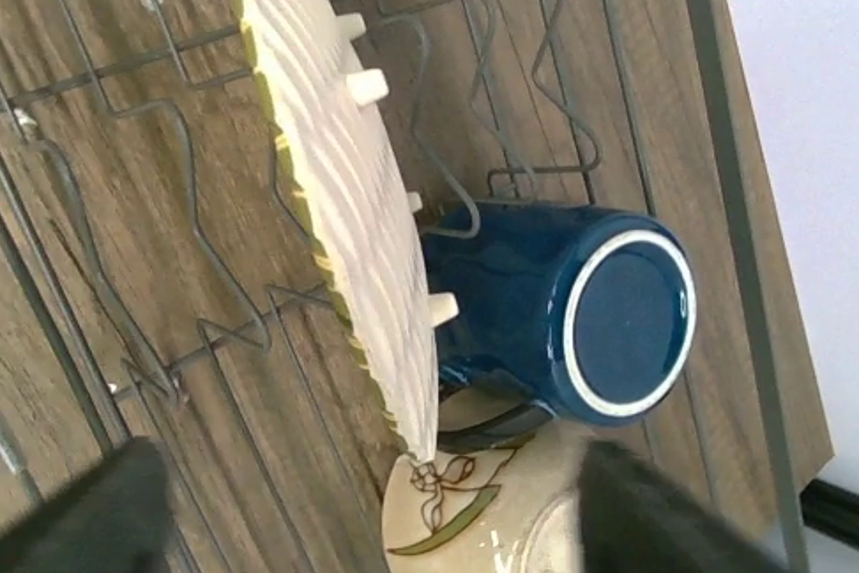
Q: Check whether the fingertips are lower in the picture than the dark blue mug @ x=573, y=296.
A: yes
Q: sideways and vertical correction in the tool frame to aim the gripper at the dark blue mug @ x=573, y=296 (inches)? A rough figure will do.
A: right 3 in; down 2 in
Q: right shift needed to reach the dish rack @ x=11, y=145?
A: no
